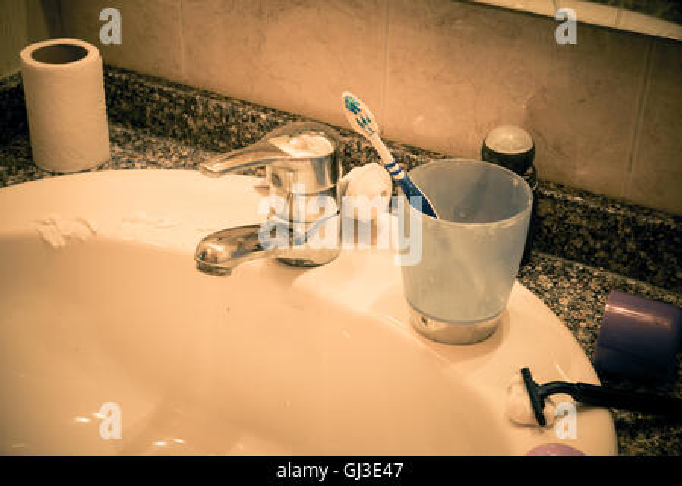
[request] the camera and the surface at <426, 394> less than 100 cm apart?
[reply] Yes.
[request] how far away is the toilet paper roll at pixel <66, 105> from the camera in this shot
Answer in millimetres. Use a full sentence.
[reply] The estimated depth of the toilet paper roll at pixel <66, 105> from the camera is 877 mm.
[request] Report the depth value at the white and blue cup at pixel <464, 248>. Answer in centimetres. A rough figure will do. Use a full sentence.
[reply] Relative to the camera, the white and blue cup at pixel <464, 248> sits at a depth of 67 cm.
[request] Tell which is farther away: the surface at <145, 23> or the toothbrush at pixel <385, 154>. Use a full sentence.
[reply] Of the surface at <145, 23> and the toothbrush at pixel <385, 154>, the one sitting further away is the surface at <145, 23>.
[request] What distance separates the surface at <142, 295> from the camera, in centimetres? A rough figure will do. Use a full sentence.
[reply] Measured from the camera, the surface at <142, 295> is 81 cm away.
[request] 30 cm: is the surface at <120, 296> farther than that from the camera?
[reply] Yes.
